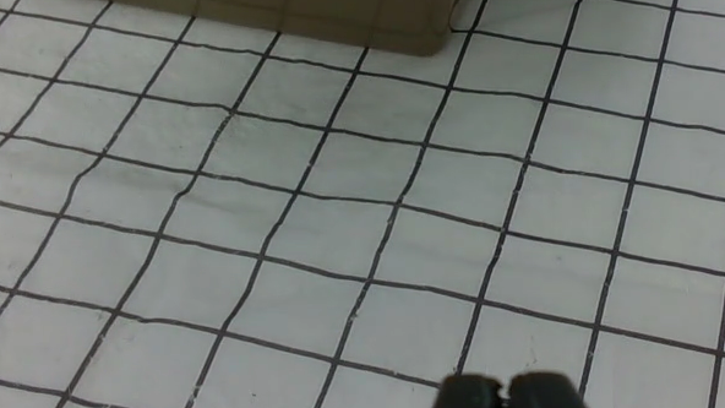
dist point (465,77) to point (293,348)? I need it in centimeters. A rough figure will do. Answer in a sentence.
The straight-line distance between point (465,77) and point (293,348) is 17 cm.
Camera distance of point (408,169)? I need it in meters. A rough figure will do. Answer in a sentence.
Point (408,169) appears at a camera distance of 0.50 m.
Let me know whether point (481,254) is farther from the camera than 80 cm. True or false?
false
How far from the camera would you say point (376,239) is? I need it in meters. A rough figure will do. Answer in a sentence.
The distance from the camera to point (376,239) is 0.48 m.
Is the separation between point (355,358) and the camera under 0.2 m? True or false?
false
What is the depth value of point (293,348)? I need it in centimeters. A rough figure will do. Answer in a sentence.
Point (293,348) lies at roughly 44 cm from the camera.
